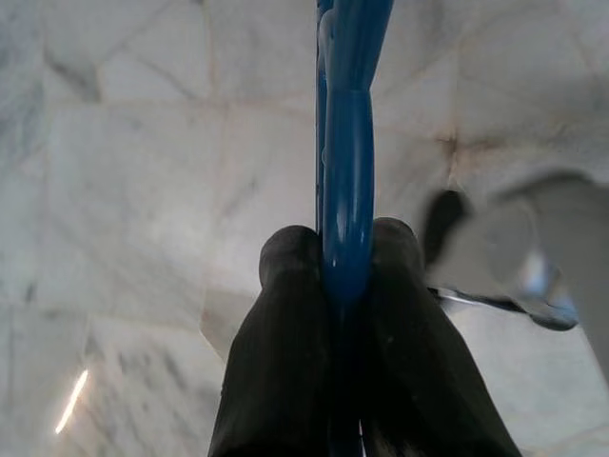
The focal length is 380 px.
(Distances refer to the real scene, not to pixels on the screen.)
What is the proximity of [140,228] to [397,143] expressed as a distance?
1.549 feet

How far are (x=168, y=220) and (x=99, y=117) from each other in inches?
8.80

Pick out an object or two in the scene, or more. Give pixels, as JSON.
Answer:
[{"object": "blue plastic hanger", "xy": [346, 162]}]

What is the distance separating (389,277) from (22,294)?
0.910 m

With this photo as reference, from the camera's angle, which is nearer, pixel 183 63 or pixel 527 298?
pixel 527 298

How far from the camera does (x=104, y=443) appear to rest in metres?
0.757

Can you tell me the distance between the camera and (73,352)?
76.5 cm

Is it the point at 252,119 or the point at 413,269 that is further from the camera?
the point at 252,119

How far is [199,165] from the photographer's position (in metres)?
0.632

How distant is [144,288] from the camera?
0.691m

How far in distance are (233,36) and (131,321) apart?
0.537 m

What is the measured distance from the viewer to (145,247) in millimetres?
685

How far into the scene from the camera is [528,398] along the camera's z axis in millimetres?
638

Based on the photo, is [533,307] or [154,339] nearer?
[533,307]

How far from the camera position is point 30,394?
0.798 meters

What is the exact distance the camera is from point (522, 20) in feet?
1.764

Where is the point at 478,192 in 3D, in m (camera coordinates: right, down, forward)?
(0.267, -0.060, 0.591)

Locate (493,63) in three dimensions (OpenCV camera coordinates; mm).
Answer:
(275, -247, 557)
